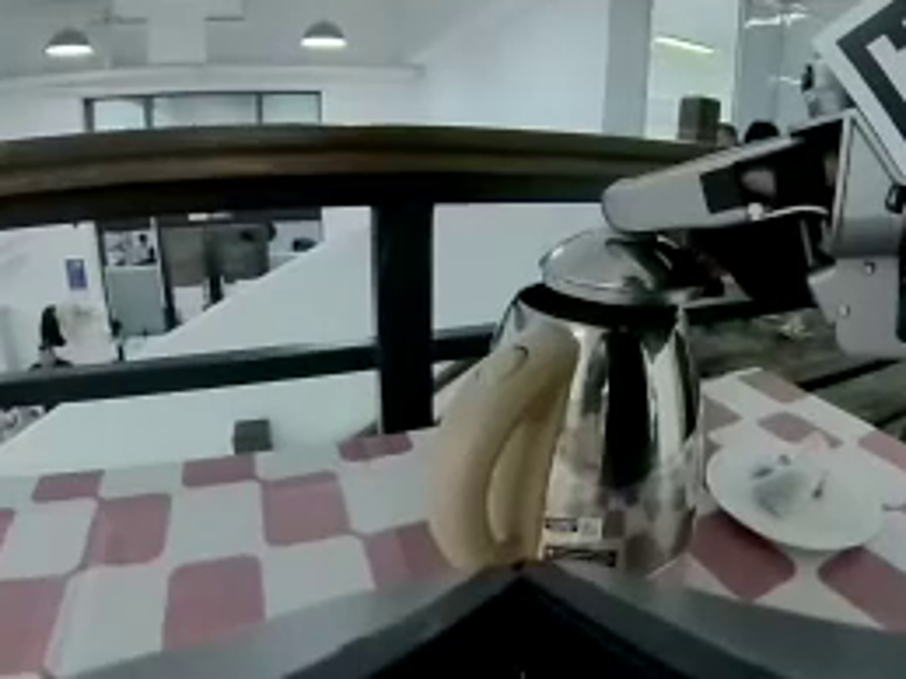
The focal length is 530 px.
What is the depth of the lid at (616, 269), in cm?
29.1
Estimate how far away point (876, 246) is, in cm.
18.9
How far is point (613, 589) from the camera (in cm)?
9.4
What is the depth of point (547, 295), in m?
0.287
